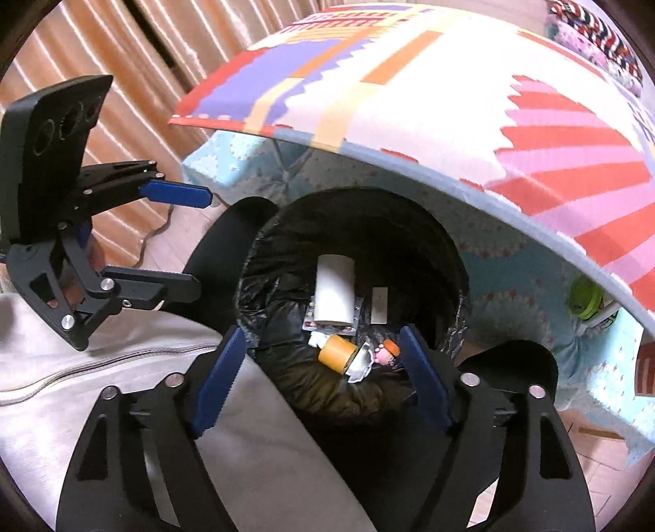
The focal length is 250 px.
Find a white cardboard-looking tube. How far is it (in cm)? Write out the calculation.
Location: (335, 270)
Edge pixels: (333, 324), (336, 255)
Span in pixels = sqrt((336 - 333)^2 + (324 - 255)^2) = 69 px
Physical span: about 10.0 cm
Depth = focal length * physical span / span in pixels = 250 * 10.0 / 69 = 36.2 cm
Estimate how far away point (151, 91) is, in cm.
78.6
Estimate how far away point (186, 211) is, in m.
1.265
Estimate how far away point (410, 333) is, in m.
0.107
